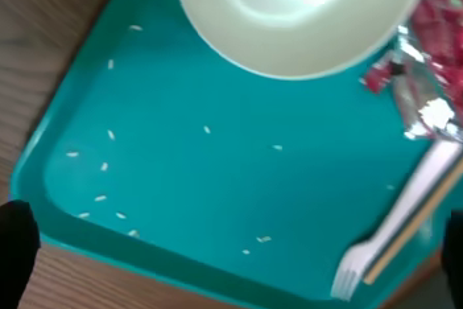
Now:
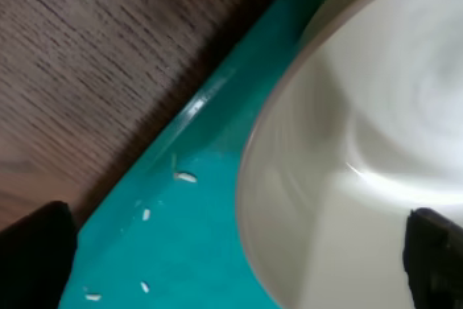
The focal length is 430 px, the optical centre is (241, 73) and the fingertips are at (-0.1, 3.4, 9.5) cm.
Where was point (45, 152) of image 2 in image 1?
[41, 27]
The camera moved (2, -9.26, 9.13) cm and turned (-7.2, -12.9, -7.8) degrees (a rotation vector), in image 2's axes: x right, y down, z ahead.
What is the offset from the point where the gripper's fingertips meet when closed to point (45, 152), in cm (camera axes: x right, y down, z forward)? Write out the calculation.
Same point in image 1: (41, 27)
Lens distortion: small
With the camera's turn undone = (41, 27) rotated by (7.2, 12.9, 7.8) degrees = (157, -43)
Shift in y = -43 - 152 = -195 px
Pixels from centre = -43 - 73 = -116 px
Depth = (focal length × move down - pixels from centre × move ahead) / shift = (430 × (-9.26) - (-116) × 9.13) / (-195) = (-3981.8 - (-1059.08)) / (-195) = -2922.72 / (-195) = 15.0 cm
Right of the camera = (x - centre x) × depth / focal length = (45 - 241) × 15.0 / 430 = -6.8 cm
Down from the camera = (y - centre y) × depth / focal length = (152 - 73) × 15.0 / 430 = 2.8 cm
From the fingertips = (right, down, depth) - fingertips = (-6.8, 2.8, 15.0) - (-0.1, 3.4, 9.5) = (-6.7, -0.6, 5.5) cm
Would the fingertips close on that exact spot? no
